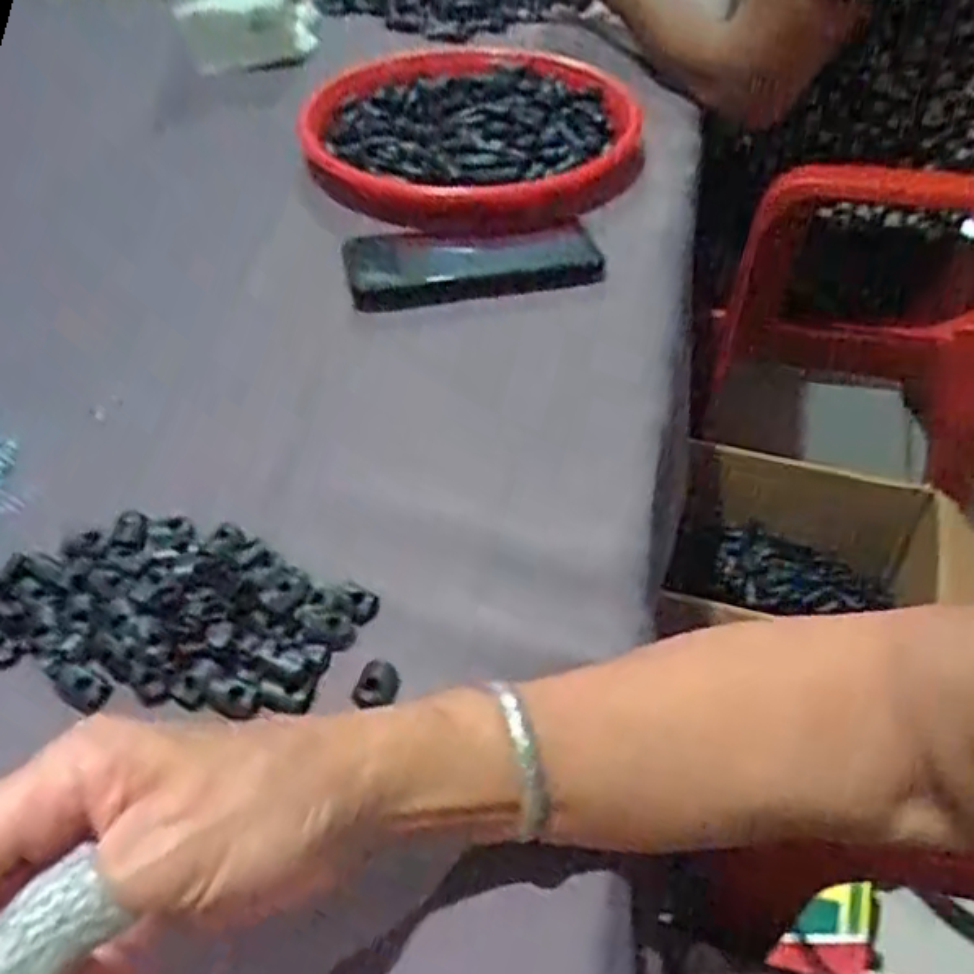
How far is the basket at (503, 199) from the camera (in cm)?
68.9
